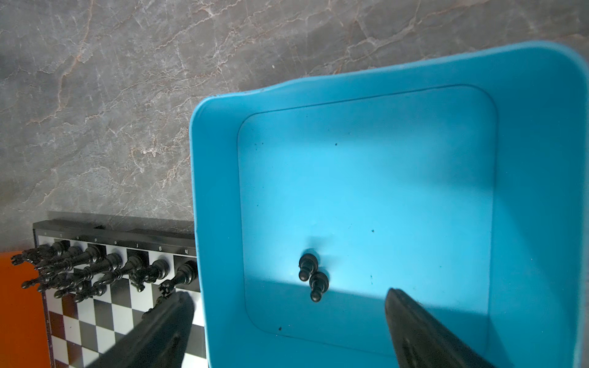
Question: Across the image, toward the blue tray at (414, 170), which way does the checkered board at (86, 326) need to go? Left or right?
Answer: Right

Question: Which lateral side of the black pawn at (307, 262), as seen in the photo, are the fingertips on?
Answer: Left

Question: How does the black pawn at (307, 262) compare with the checkered board at (86, 326) in distance from the camera? Answer closer or farther.
Answer: Closer

